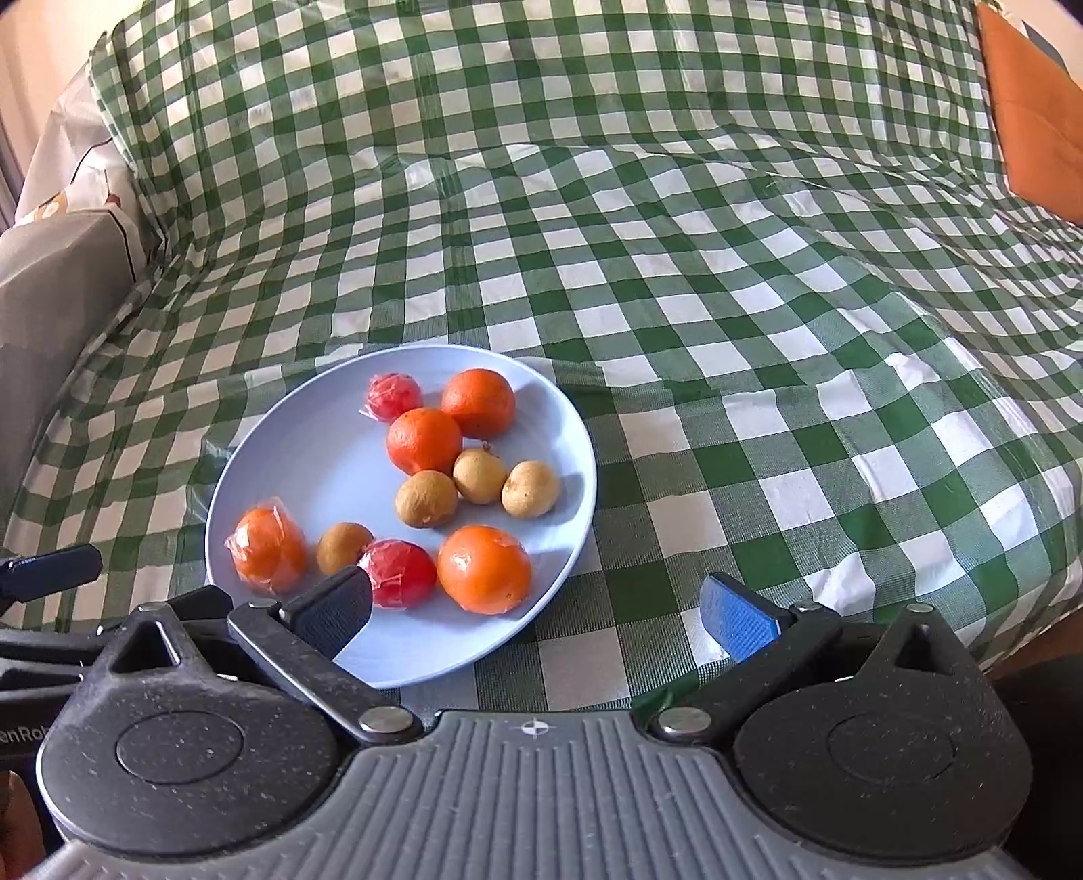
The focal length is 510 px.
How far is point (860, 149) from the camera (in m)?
0.520
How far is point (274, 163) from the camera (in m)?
0.497
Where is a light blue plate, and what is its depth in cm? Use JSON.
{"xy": [313, 453], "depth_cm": 27.9}
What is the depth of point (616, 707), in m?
0.182
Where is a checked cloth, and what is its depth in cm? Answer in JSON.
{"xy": [750, 224], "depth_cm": 40.6}
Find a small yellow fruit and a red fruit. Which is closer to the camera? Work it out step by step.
Small yellow fruit: pixel (426, 499), depth ≈ 22.9 cm
Red fruit: pixel (400, 569), depth ≈ 20.3 cm
Compare the depths: 20.3 < 22.9
Closer to the camera: red fruit
